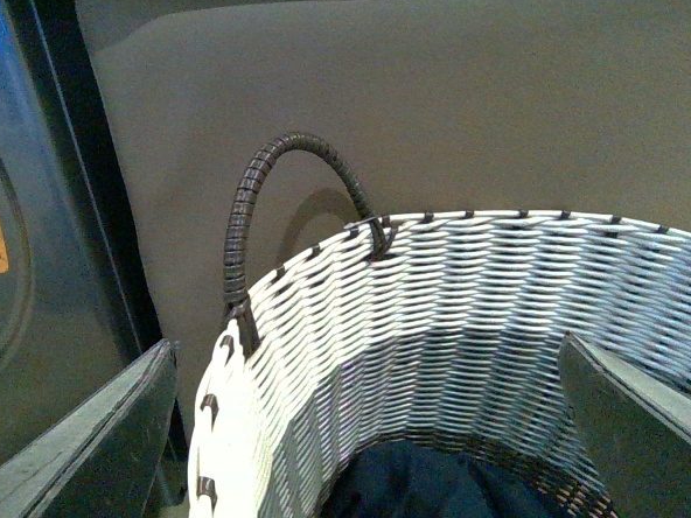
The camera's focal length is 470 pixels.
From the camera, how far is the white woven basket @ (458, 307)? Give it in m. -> 0.401 m.
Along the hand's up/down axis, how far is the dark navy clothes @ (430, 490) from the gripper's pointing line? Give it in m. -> 0.351 m down.
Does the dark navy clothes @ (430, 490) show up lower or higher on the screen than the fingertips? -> Lower.
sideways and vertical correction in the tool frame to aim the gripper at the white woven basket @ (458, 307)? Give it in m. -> 0.112 m right; 0.179 m down.
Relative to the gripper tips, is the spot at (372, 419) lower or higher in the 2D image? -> Lower.
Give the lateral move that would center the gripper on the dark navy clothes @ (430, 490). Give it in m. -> 0.097 m right.
